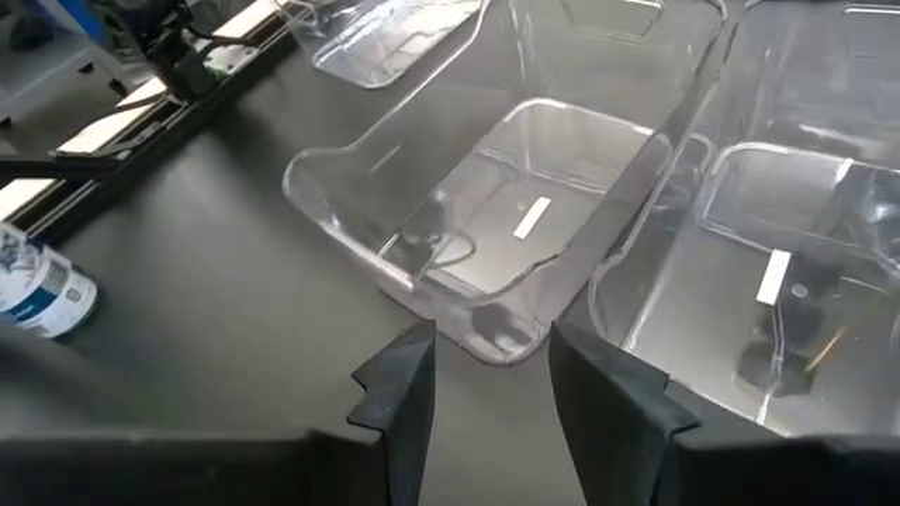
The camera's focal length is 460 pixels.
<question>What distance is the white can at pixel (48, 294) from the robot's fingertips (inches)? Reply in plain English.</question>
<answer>16.8 inches, roughly.</answer>
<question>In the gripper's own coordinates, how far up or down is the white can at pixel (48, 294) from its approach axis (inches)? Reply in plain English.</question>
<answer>Shift 4.1 inches down.</answer>
